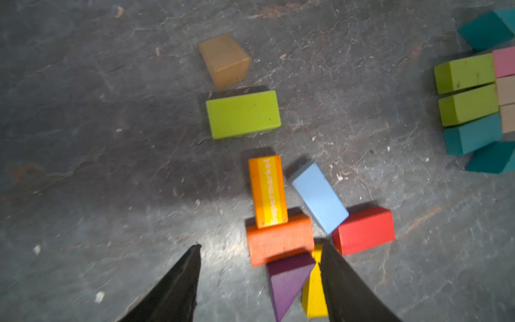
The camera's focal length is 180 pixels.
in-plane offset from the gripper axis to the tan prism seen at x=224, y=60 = Left: 1.0 inches; up: 3.4 inches.
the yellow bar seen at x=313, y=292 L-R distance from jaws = Right: 2.0 inches.
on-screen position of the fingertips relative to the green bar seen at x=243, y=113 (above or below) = Below.
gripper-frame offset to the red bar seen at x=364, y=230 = Right: 4.1 inches; down: 2.1 inches; forward: 2.5 inches.
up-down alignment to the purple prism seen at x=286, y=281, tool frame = Down: 2.7 inches.
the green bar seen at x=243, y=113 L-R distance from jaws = Left: 0.6 inches.
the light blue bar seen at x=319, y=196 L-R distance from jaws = Right: 2.2 inches.
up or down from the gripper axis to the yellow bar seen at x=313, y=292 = Down.
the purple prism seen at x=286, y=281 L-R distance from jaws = Right: 0.9 inches.
